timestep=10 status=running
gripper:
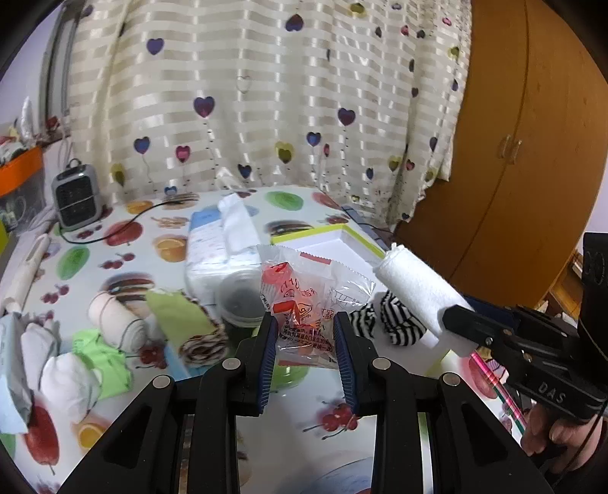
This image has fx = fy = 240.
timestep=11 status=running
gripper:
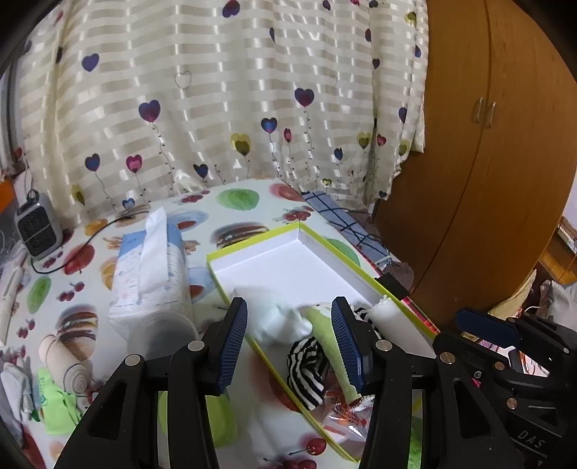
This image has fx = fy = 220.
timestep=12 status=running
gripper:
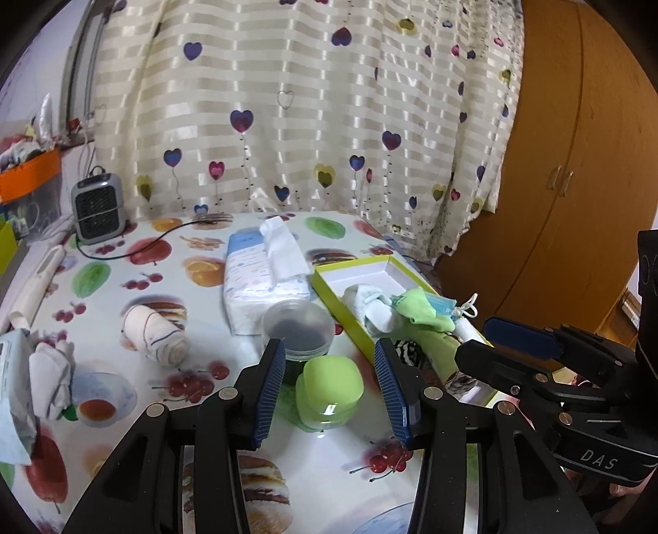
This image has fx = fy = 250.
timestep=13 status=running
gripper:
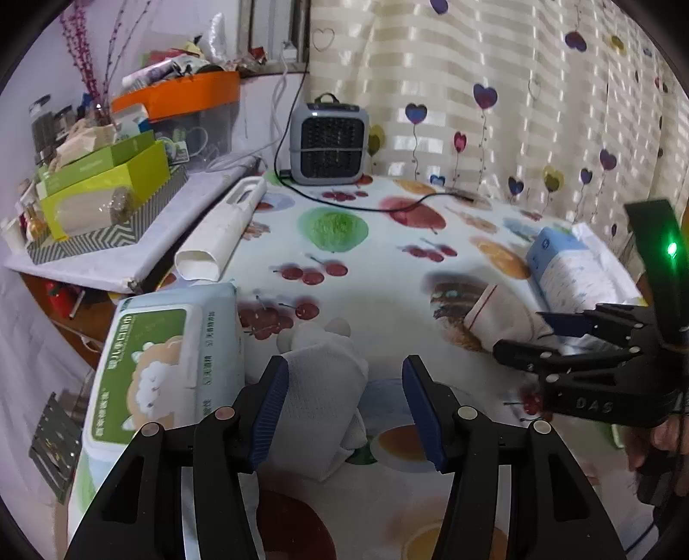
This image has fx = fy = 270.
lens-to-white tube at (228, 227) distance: 0.241 m
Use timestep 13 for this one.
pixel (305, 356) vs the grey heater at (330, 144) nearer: Pixel (305, 356)
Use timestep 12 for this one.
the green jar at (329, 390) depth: 0.182 m
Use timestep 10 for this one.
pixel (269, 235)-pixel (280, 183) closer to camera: Pixel (269, 235)
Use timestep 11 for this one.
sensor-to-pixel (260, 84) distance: 0.473 m
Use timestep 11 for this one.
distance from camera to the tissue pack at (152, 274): 0.174 m
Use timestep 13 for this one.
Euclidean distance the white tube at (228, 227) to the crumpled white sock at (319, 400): 0.196 m
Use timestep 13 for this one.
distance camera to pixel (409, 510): 0.113 m
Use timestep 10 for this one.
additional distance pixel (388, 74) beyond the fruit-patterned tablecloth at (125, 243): 0.291 m
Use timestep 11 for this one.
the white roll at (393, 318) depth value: 0.195 m
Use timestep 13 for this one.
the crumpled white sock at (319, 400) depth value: 0.123 m
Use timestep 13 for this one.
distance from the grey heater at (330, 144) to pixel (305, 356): 0.333 m
